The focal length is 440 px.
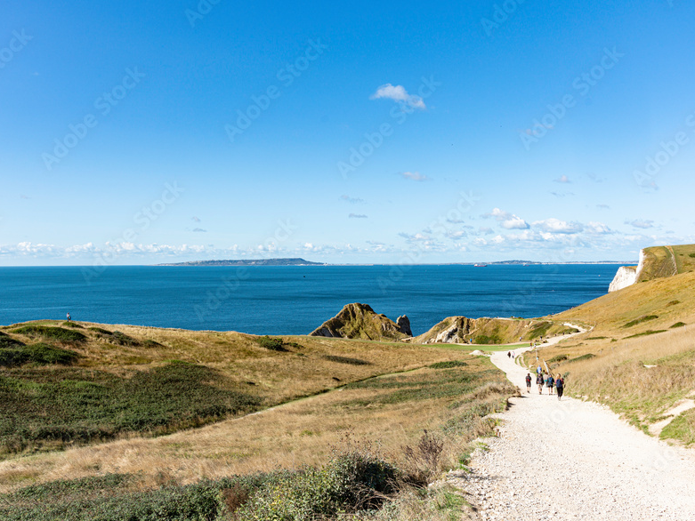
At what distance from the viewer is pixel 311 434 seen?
2276 cm

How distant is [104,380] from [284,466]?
23.5 meters

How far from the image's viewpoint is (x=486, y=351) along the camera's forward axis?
203 feet

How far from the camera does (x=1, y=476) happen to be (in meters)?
16.0

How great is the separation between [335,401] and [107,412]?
50.9 ft

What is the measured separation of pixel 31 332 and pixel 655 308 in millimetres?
80951

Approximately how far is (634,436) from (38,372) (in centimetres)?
3547

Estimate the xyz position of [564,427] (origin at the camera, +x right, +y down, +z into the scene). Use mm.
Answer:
(8818, 6832, 18342)

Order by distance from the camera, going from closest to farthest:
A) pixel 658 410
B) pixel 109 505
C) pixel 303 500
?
pixel 303 500 < pixel 109 505 < pixel 658 410

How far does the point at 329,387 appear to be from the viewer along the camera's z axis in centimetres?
4016

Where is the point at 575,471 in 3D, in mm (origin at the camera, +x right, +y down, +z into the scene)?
(6271, 5859, 12421)

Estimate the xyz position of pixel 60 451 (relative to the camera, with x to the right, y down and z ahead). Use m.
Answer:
(-14.07, 9.39, 20.88)

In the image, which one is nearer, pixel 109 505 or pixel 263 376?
pixel 109 505

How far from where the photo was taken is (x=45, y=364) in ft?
107

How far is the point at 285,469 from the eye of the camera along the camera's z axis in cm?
1380

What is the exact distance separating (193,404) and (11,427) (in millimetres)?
10663

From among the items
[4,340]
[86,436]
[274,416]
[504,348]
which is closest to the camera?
[86,436]

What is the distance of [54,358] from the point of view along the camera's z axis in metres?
34.0

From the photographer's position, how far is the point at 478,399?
1002 inches

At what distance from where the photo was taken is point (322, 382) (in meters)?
41.4

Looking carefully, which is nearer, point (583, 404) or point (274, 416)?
point (583, 404)

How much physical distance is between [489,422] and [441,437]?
4.16 m

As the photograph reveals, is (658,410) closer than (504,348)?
Yes
